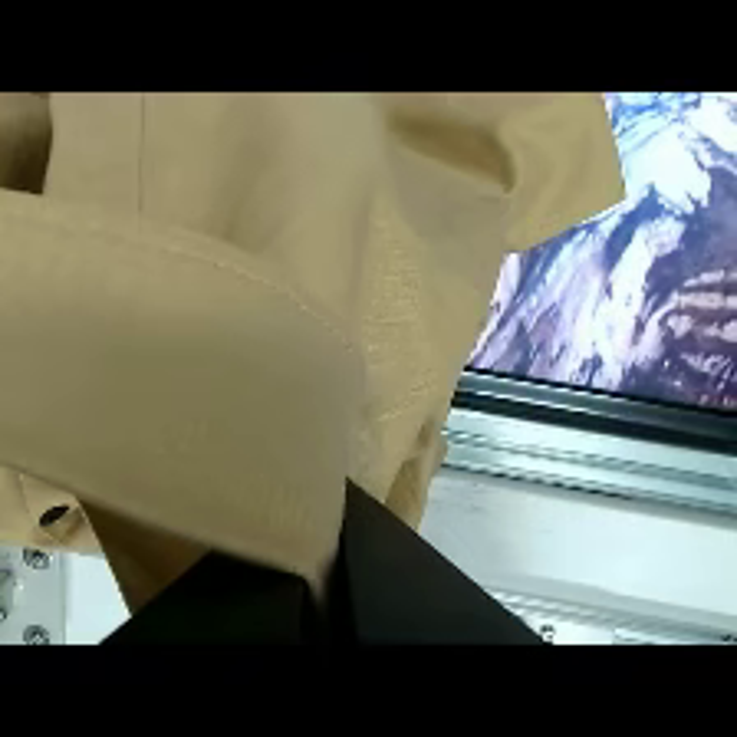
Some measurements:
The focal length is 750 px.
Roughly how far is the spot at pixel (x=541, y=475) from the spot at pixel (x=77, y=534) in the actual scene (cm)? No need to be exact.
30
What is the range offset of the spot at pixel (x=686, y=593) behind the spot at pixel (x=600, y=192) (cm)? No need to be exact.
12
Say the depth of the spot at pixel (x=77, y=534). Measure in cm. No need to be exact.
48
